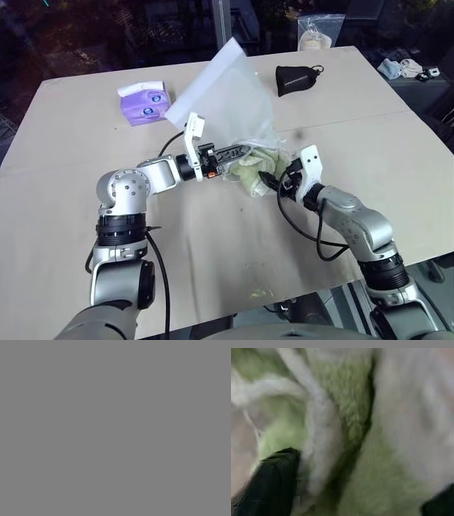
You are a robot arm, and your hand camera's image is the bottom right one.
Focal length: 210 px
| estimated depth of pixel <322, 477> | 7.7 cm. |
| lens-to-pixel <333, 381> distance | 7.5 cm. |
| depth at pixel <369, 497> | 7.0 cm. |
| pixel <349, 448> range from camera | 7.8 cm. |
| lens-to-pixel <337, 374> distance | 7.5 cm. |
